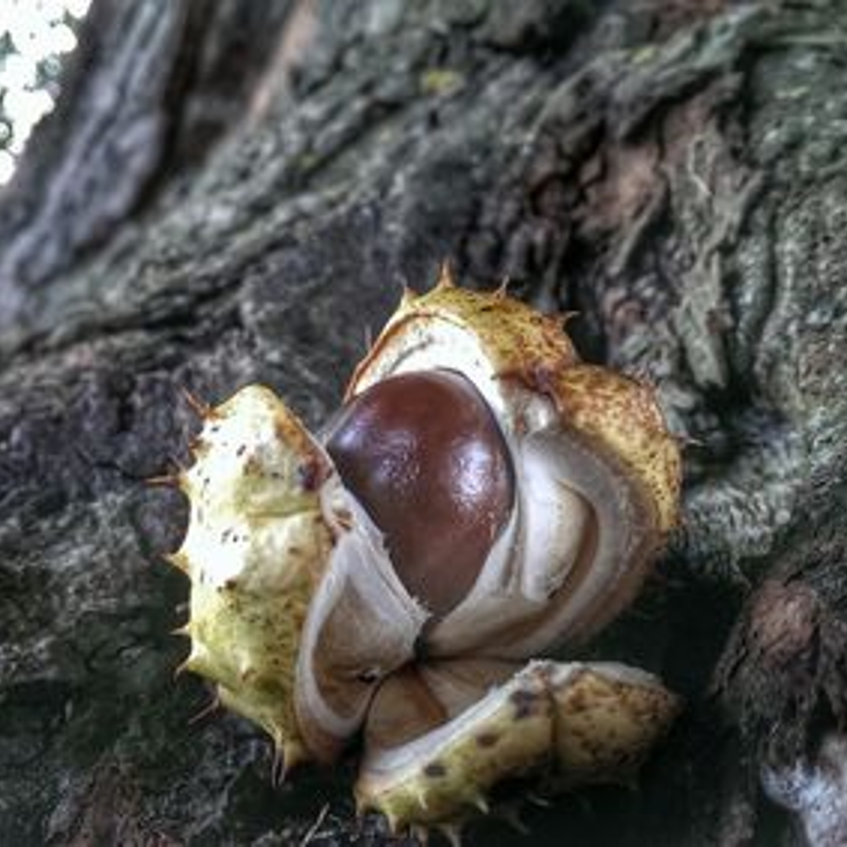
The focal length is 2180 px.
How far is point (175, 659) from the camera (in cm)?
32.9
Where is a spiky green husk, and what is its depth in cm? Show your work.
Location: (252, 558)
Opposite edges: (252, 387), (285, 767)
Span in the image = √((285 − 252)² + (767 − 387)²) = 381 px
Physical span ≈ 4.8 cm
Depth = focal length × physical span ÷ span in the image = 2180 × 4.8 ÷ 381 = 27.5 cm
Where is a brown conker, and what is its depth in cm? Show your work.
Location: (426, 477)
Opposite edges: (399, 375), (459, 600)
Span in the image = √((459 − 399)² + (600 − 375)²) = 233 px
Physical span ≈ 3.1 cm
Depth = focal length × physical span ÷ span in the image = 2180 × 3.1 ÷ 233 = 29.0 cm
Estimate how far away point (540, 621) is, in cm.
29.6
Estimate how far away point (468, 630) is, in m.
0.294
